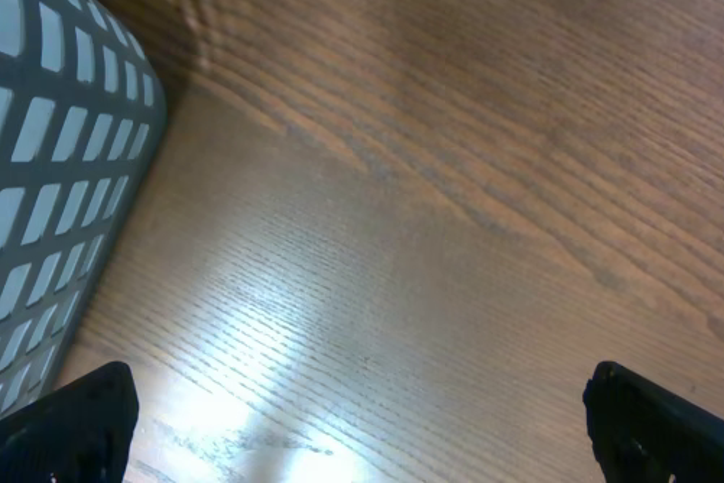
How far left/right must the TCP travel to sit in line with the grey basket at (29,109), in cm?
Answer: left by 10.8 cm
Homework: given the wrist camera view, must the robot's hand move up or down to point directly at the grey basket?
Answer: up
Forward gap along the gripper's axis between gripper tips and the grey basket, in cm?
Answer: 8.4 cm
